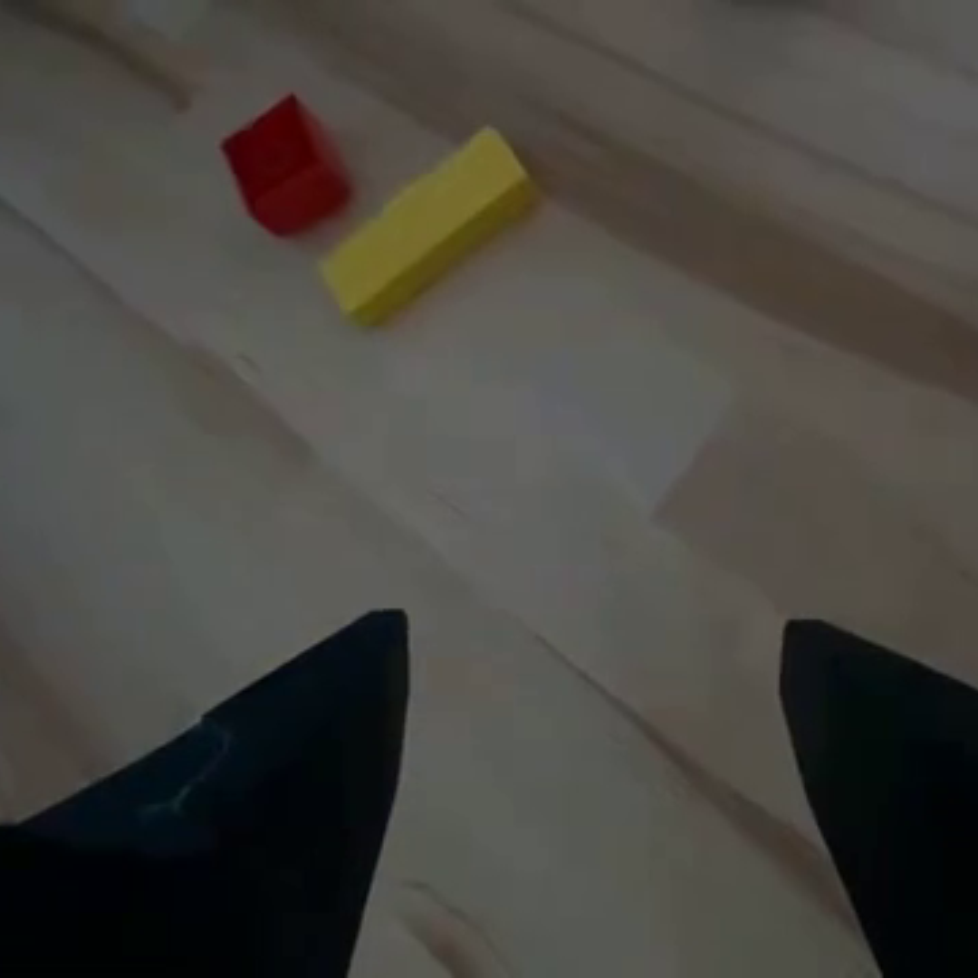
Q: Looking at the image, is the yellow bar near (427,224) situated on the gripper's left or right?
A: Left.
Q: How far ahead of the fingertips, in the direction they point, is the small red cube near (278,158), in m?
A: 0.218 m.
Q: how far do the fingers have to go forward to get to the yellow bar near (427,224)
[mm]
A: 197 mm.
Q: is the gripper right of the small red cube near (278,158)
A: Yep.
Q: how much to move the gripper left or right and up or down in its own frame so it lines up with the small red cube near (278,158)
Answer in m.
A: Left 0.093 m and up 0.057 m.
